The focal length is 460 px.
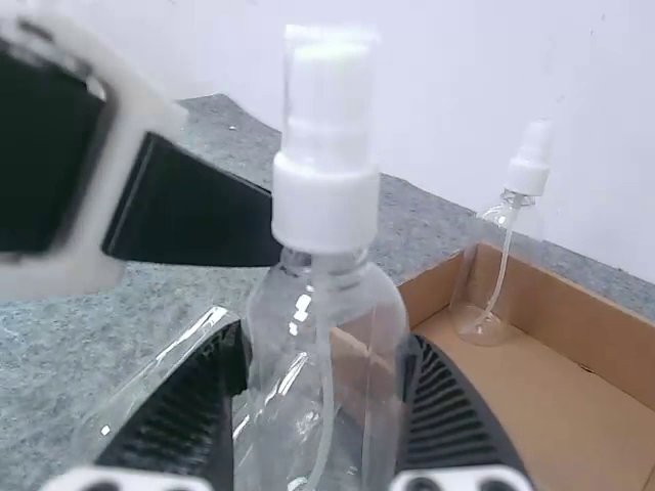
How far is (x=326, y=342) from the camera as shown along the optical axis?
4.27 inches

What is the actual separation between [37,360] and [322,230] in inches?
10.08

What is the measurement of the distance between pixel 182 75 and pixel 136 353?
0.61m

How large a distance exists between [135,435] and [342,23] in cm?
54.4

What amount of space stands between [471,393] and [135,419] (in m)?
0.07

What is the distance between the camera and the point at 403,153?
543mm

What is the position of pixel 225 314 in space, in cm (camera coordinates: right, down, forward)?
(-7.8, 4.7, 32.0)

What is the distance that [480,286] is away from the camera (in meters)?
0.32

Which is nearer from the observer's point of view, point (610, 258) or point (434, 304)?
point (434, 304)

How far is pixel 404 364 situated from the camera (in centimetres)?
11.8

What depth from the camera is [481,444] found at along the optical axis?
85mm

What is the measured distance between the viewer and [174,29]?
74.4cm

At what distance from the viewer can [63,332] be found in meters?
0.29

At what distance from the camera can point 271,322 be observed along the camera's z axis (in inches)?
4.33

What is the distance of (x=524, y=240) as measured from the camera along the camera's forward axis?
0.29 meters

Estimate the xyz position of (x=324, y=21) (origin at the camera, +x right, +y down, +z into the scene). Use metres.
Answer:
(-0.015, -0.269, 0.554)

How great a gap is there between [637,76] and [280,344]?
40.5 cm

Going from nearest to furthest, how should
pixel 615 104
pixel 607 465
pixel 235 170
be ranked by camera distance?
pixel 607 465 → pixel 615 104 → pixel 235 170

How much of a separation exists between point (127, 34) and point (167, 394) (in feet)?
3.01

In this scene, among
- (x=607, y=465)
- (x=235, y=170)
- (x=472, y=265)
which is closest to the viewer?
(x=607, y=465)

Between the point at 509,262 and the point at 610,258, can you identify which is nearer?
the point at 509,262

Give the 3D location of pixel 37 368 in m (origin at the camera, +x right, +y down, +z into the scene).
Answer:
(-0.173, 0.071, 0.267)

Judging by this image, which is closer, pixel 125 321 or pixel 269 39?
pixel 125 321
